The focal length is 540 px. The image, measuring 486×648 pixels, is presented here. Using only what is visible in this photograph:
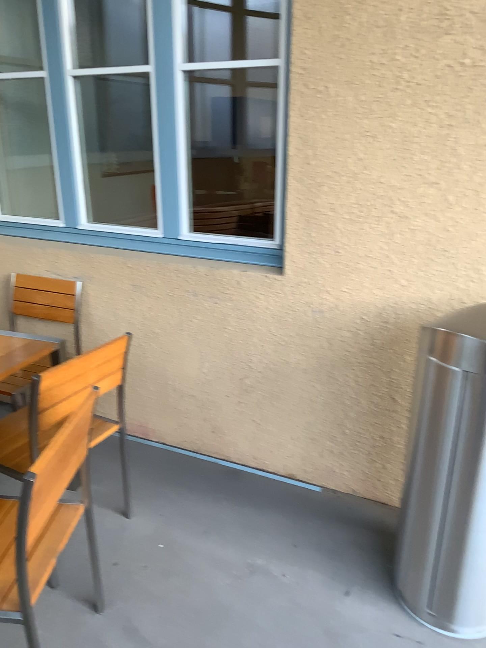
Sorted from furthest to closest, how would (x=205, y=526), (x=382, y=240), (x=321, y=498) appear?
1. (x=321, y=498)
2. (x=205, y=526)
3. (x=382, y=240)

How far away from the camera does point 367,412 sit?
2.30 meters

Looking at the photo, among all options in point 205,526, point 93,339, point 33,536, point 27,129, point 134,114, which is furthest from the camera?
point 134,114

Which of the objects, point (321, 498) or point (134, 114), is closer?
point (321, 498)

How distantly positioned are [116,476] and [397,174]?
1.86 meters

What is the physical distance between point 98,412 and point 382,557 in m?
1.51

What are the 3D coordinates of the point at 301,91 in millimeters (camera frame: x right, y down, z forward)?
(225, -856, 2033)

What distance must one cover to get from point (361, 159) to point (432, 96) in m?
0.31

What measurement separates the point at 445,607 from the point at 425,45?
6.05 feet

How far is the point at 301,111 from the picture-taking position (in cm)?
205

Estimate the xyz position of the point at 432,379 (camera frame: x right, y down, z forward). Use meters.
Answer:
(0.56, 0.18, 1.56)

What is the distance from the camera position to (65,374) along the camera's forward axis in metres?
1.80

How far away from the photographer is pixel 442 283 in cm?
199

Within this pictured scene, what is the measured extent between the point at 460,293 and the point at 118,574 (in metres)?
1.64

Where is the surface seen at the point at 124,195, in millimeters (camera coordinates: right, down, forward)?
(-979, -1012, 4449)

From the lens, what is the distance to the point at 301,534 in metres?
2.20

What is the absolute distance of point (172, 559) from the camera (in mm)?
2068

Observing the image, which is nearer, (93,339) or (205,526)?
(205,526)

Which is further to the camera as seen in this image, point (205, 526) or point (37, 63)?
point (37, 63)

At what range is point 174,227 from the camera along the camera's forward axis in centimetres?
259

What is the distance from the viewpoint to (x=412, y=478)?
5.56 feet

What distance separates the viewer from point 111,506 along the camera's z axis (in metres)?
2.35

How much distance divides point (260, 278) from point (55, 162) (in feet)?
6.20
